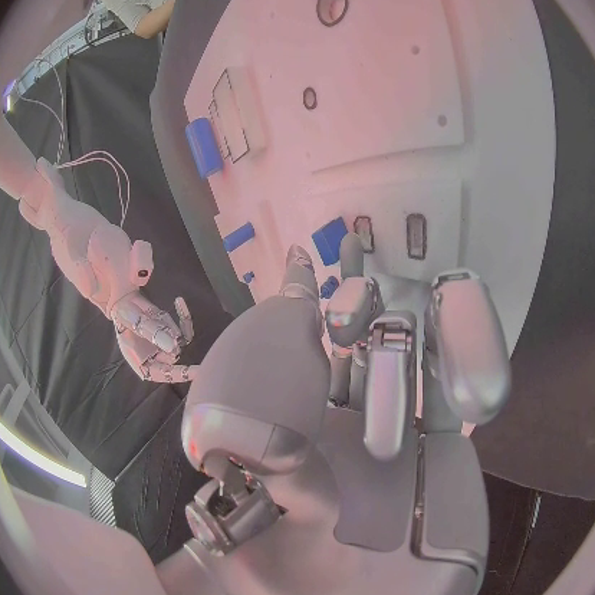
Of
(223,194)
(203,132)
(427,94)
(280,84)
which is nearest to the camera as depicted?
(427,94)

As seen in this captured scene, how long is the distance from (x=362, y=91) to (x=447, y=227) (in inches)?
2.97

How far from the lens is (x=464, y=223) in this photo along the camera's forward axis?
0.259ft

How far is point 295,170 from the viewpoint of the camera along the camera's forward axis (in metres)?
0.15

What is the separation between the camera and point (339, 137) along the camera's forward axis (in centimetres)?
10.3

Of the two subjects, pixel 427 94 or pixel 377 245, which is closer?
pixel 427 94

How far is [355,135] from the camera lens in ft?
0.32

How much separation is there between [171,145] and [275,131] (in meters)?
0.40

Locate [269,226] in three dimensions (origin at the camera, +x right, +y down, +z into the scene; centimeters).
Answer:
(-3.2, -6.3, 21.3)

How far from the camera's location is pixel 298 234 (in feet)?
0.62

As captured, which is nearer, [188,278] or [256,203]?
[256,203]

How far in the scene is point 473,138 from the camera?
0.06m

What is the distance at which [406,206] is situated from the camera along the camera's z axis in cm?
9.6

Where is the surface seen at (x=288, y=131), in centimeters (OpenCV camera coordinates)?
(-0.9, -10.3, 13.2)

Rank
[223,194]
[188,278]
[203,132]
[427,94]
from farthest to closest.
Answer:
[188,278]
[223,194]
[203,132]
[427,94]

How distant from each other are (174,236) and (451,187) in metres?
1.11

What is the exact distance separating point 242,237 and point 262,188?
0.05m

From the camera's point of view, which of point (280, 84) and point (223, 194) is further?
point (223, 194)

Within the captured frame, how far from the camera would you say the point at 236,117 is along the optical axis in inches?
5.67

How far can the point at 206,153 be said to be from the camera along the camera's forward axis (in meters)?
0.21

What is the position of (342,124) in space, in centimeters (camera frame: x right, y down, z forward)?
(2.5, -8.3, 9.8)

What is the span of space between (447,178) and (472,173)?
0.044 ft

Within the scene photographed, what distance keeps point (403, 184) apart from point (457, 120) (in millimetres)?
42
